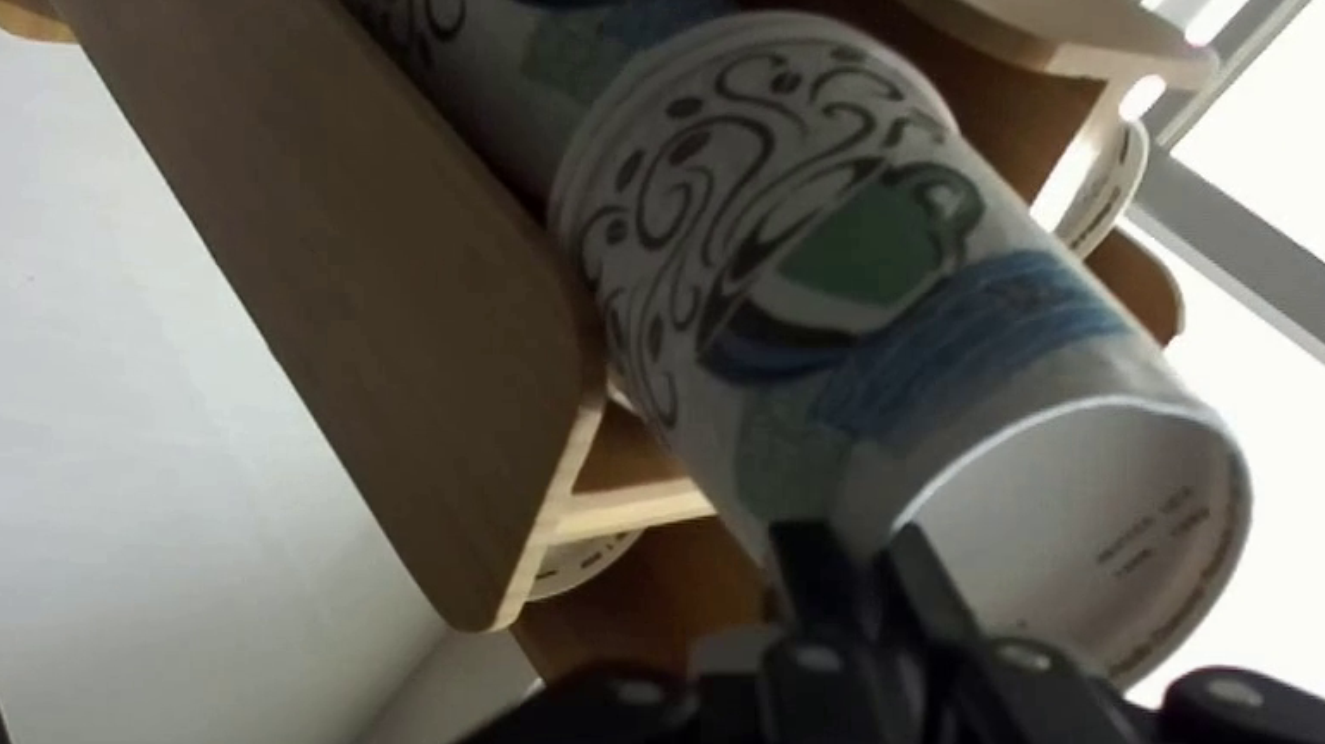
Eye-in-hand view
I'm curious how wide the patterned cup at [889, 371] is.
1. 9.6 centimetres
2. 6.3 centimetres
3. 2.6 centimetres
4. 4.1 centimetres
2. 6.3 centimetres
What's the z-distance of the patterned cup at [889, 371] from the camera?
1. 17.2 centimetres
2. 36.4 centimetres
1. 17.2 centimetres
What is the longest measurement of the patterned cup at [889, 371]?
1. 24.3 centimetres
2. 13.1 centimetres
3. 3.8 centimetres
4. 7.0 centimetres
2. 13.1 centimetres
